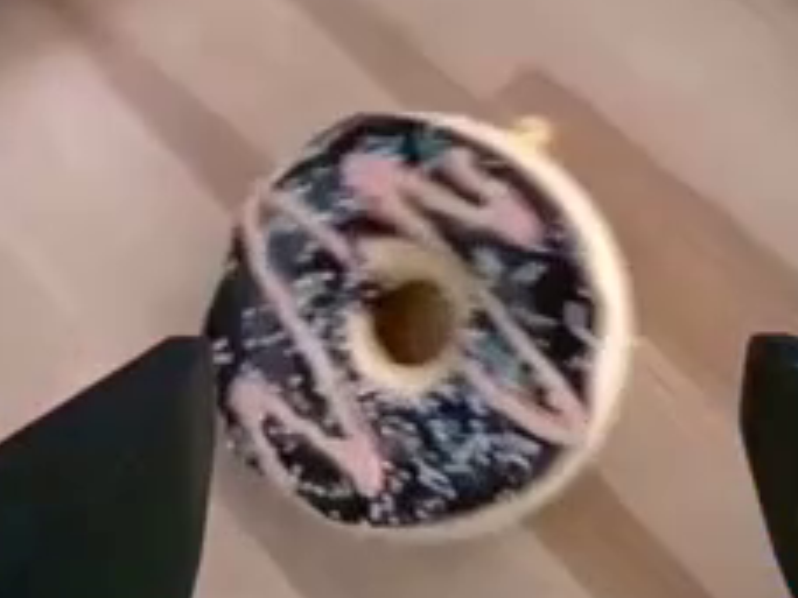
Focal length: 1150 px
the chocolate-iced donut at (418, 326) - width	77 mm
